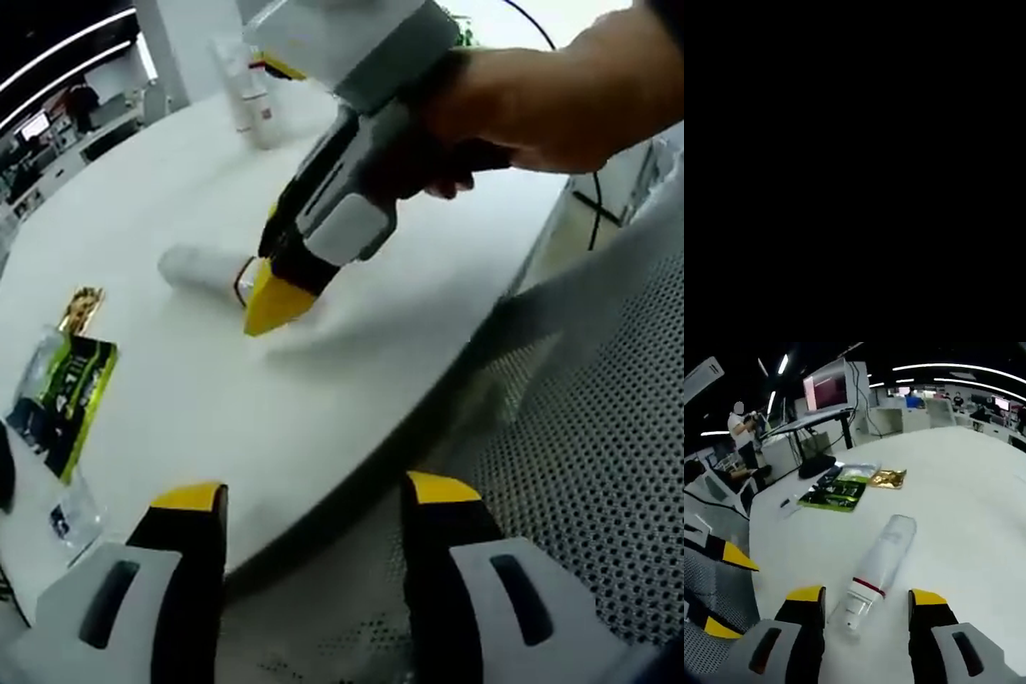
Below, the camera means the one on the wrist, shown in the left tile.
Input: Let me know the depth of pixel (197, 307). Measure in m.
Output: Roughly 0.198m from the viewpoint.
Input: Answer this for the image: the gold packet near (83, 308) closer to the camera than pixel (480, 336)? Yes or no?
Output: No
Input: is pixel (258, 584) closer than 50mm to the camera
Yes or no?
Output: No
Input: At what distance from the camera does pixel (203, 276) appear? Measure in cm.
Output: Around 17.8cm.
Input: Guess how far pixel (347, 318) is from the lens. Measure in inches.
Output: Estimated at 7.2in.
